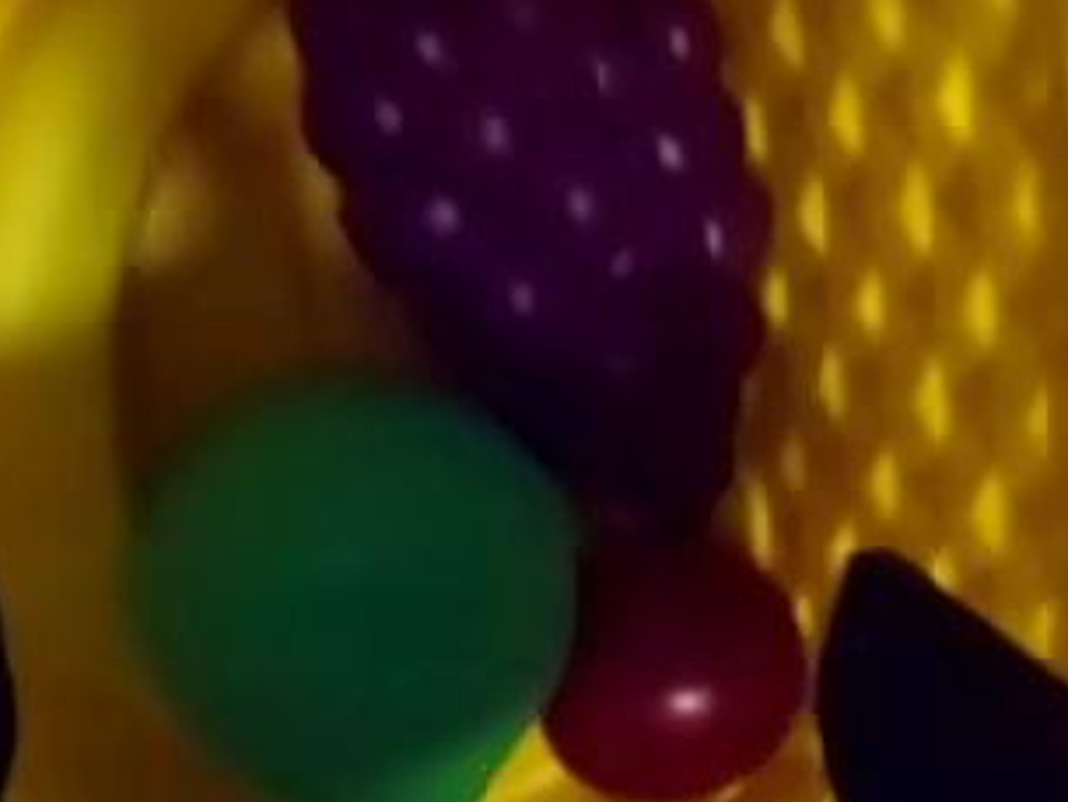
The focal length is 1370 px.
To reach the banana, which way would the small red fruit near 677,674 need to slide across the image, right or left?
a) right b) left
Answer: b
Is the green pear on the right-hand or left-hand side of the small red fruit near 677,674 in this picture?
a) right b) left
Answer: b
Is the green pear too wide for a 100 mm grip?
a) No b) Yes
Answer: a
